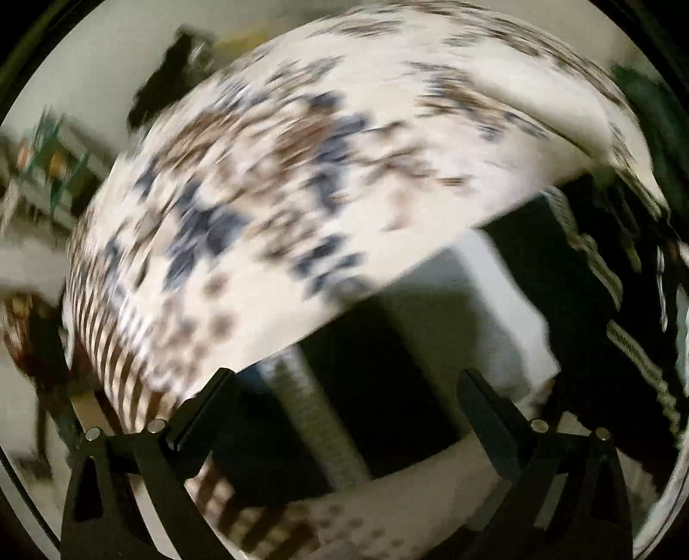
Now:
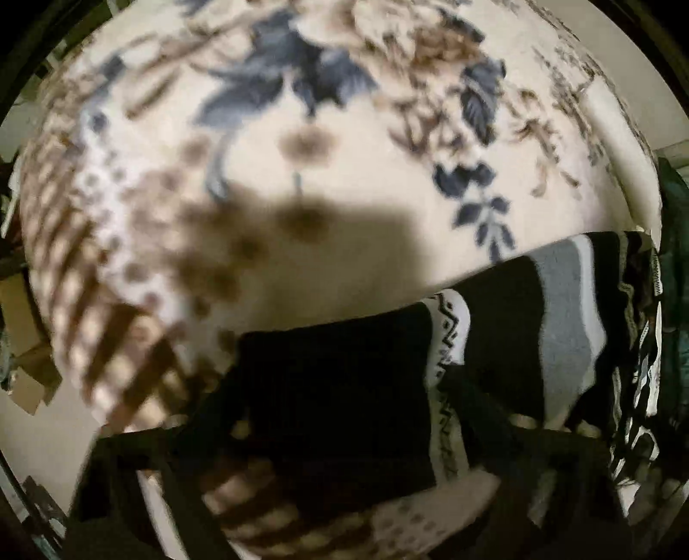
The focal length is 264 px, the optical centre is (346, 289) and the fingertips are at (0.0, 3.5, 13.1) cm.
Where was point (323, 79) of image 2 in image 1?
[215, 236]
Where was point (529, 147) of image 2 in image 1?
[383, 186]
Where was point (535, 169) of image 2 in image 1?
[386, 206]
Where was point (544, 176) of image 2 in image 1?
[402, 204]
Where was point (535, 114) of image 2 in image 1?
[396, 142]
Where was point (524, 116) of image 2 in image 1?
[380, 157]
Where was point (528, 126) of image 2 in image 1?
[383, 164]
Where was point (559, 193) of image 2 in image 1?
[431, 206]
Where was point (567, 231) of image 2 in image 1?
[448, 238]
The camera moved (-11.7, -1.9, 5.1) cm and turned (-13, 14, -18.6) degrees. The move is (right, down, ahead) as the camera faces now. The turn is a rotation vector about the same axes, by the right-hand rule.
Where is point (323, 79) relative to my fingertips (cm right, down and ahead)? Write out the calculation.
Same point in image 1: (215, 236)
Lens distortion: too large to triangulate
Estimated depth ≈ 10.4 cm
Right of the camera ≈ -1.2 cm
Down from the camera ≈ -10.9 cm
From the fingertips = (right, down, depth) - fingertips = (-1.2, -10.9, 10.4) - (0.0, 3.5, 13.1) = (-1.2, -14.4, -2.7) cm
Between the fingers? no
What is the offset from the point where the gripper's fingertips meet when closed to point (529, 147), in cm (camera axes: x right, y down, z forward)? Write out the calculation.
Same point in image 1: (383, 186)
Lens distortion: too large to triangulate
Estimated depth ≈ 13.6 cm
Right of the camera ≈ 13.4 cm
Down from the camera ≈ -10.4 cm
From the fingertips = (right, down, depth) - fingertips = (13.4, -10.4, 13.6) - (0.0, 3.5, 13.1) = (13.4, -13.9, 0.5) cm
Between the fingers? no
